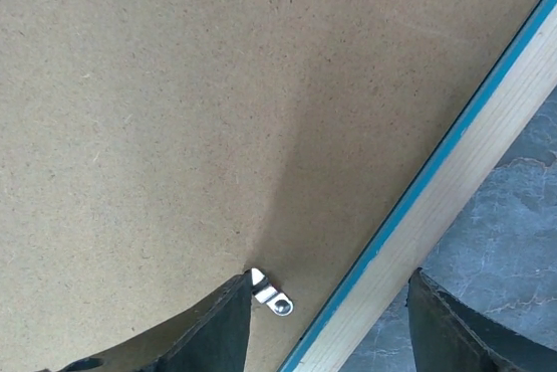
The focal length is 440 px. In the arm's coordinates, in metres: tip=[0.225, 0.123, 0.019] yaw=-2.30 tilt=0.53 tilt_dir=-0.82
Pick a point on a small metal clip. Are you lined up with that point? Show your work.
Small metal clip: pixel (268, 296)
Where the gripper would land: (327, 271)
Offset right in the picture ≈ -0.021 m
Offset up in the picture ≈ -0.009 m
Picture right, in the arm's axes = (cos(yaw), sin(yaw)) = (cos(-2.30), sin(-2.30)) = (-0.666, -0.746)
Picture up, in the arm's axes = (-sin(yaw), cos(yaw)) = (0.746, -0.666)
Move = offset right × picture right + offset up × picture up = -0.021 × (-0.666, -0.746) + (-0.009) × (0.746, -0.666) = (0.007, 0.022) m
New position = tip + move = (0.225, 0.123) + (0.007, 0.022) = (0.232, 0.145) m
Distance to move = √(0.007² + 0.022²) = 0.023 m
Lined up (within 0.02 m)? 0.023 ≥ 0.02, so no
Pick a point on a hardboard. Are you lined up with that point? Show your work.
Hardboard: pixel (171, 138)
Where the gripper would land: (327, 271)
Offset right in the picture ≈ -0.048 m
Offset up in the picture ≈ 0.048 m
Picture right, in the arm's axes = (cos(yaw), sin(yaw)) = (cos(-2.30), sin(-2.30)) = (-0.666, -0.746)
Picture up, in the arm's axes = (-sin(yaw), cos(yaw)) = (0.746, -0.666)
Move = offset right × picture right + offset up × picture up = -0.048 × (-0.666, -0.746) + 0.048 × (0.746, -0.666) = (0.068, 0.004) m
New position = tip + move = (0.225, 0.123) + (0.068, 0.004) = (0.293, 0.127) m
Distance to move = √(0.068² + 0.004²) = 0.068 m
Lined up (within 0.02 m)? 0.068 ≥ 0.02, so no
